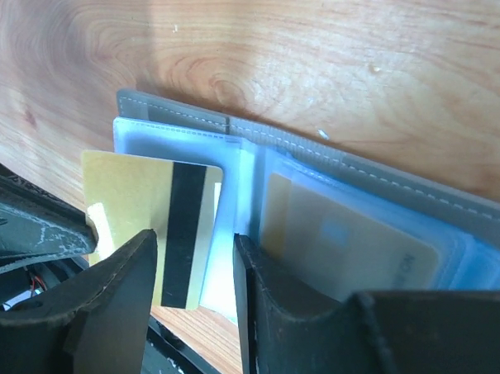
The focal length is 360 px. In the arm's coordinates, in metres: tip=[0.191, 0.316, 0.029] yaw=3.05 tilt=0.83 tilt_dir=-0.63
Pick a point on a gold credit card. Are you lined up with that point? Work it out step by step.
Gold credit card: at (137, 207)
Going straight down, the gripper lands at: (200, 235)
Error right in the image ~ -0.017 m
Error up in the image ~ 0.013 m
Image right, in the arm's axes = (cos(yaw), sin(yaw)) = (cos(3.05), sin(3.05)) = (-0.996, 0.091)
Image up, in the arm's axes = (-sin(yaw), cos(yaw)) = (-0.091, -0.996)
Move = error right * image right + error up * image up = -0.017 * (-0.996, 0.091) + 0.013 * (-0.091, -0.996) = (0.016, -0.014) m
Goal = tip + move = (0.191, 0.316) + (0.016, -0.014) = (0.207, 0.302) m
Length of the move = sqrt(0.016**2 + (-0.014)**2) = 0.021 m
Lined up (within 0.02 m)? 0.021 >= 0.02, so no
